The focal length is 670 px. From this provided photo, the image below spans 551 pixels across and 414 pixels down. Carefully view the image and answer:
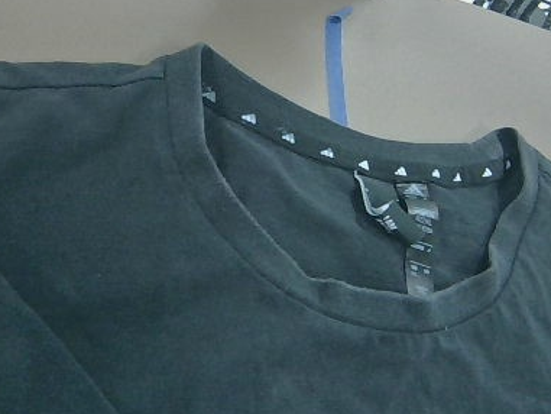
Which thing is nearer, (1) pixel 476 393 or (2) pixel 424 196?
(1) pixel 476 393

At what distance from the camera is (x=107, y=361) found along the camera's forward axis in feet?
0.752

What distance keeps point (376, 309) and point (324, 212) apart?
0.154ft

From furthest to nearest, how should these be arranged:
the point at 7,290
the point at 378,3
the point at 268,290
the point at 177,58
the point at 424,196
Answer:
1. the point at 378,3
2. the point at 424,196
3. the point at 177,58
4. the point at 268,290
5. the point at 7,290

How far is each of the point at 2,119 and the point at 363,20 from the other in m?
0.213

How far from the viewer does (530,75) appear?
42.7cm

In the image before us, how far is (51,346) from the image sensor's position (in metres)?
0.216

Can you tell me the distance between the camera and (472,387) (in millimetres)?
292

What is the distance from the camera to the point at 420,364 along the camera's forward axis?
0.932ft

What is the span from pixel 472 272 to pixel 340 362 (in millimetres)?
93

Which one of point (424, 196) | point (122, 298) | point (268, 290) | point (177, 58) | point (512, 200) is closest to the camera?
point (122, 298)

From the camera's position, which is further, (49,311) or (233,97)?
(233,97)

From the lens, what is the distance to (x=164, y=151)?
0.272 m

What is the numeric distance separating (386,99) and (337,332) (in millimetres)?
142

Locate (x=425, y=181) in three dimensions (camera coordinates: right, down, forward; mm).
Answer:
(74, -13, 336)

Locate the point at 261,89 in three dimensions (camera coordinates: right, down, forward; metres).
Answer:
(-0.007, -0.055, 0.313)

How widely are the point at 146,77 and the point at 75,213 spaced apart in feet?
0.230

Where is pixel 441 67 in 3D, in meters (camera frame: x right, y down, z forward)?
(0.096, -0.081, 0.391)

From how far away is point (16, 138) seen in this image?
24.9 cm

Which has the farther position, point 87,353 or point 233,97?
point 233,97

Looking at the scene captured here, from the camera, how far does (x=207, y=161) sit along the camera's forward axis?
275 millimetres

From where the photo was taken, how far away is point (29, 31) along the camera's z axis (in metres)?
0.281

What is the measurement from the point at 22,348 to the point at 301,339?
104 mm
